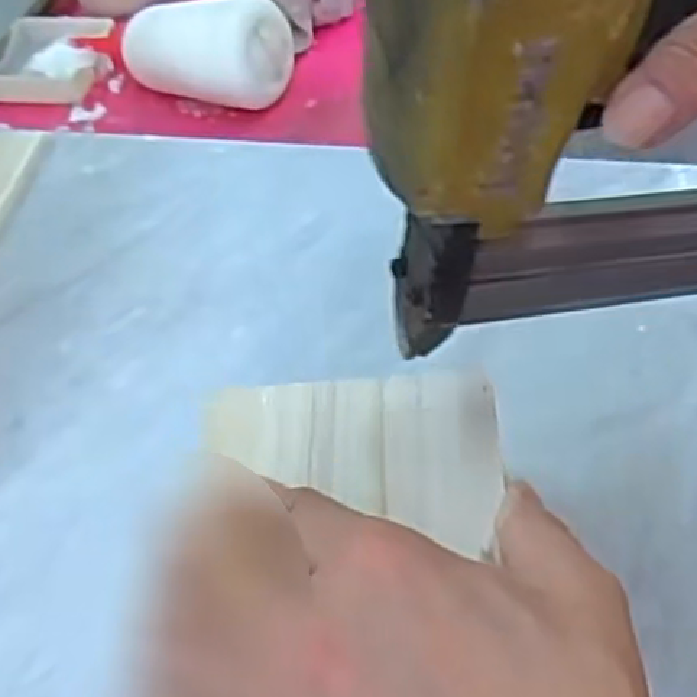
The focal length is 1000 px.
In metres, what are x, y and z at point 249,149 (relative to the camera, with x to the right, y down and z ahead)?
(-0.055, -0.110, 0.552)

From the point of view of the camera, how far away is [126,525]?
394 millimetres

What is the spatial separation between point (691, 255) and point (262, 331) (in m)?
0.20

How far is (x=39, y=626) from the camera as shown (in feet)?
1.22

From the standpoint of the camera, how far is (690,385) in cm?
40.6

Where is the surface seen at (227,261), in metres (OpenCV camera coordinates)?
(-0.060, -0.044, 0.498)

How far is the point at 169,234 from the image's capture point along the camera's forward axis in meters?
0.52

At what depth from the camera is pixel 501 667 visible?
0.750ft

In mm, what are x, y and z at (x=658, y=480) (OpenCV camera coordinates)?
(119, 51, 380)

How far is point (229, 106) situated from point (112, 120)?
0.259 feet

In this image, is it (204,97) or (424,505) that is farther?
(204,97)

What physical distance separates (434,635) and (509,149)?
0.12 metres

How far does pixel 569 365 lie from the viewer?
0.42m

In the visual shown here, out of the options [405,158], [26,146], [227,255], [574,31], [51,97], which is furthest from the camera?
[51,97]

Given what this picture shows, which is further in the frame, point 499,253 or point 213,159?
point 213,159

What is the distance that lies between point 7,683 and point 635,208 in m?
0.27

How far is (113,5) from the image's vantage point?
28.83 inches

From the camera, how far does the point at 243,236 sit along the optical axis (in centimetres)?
50.7

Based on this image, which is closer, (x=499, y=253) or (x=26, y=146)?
(x=499, y=253)

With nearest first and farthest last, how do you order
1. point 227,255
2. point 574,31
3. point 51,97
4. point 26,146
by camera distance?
1. point 574,31
2. point 227,255
3. point 26,146
4. point 51,97

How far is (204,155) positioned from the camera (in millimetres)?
554

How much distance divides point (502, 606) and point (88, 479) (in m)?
0.22

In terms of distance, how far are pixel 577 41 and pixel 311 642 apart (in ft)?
0.52
